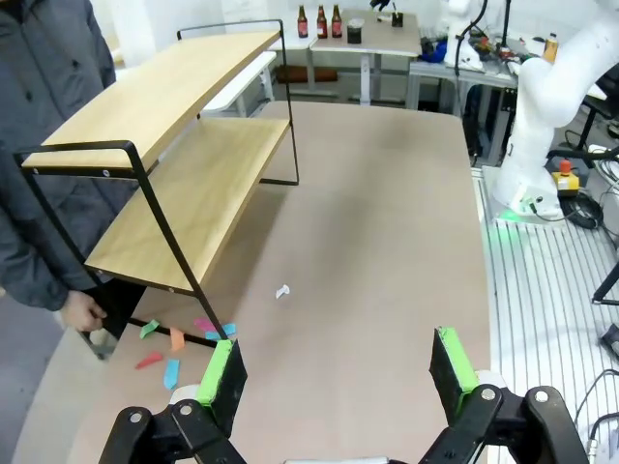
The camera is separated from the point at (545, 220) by 82 centimeters.
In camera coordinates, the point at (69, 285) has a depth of 63 centimeters.
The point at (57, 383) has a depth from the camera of 127 centimeters.
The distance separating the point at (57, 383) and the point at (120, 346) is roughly 129 centimeters.
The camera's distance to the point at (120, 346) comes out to 51 centimeters.
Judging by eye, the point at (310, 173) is 79 centimeters from the camera.
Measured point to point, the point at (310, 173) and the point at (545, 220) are 66 centimeters apart.
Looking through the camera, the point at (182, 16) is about 171 centimeters away.
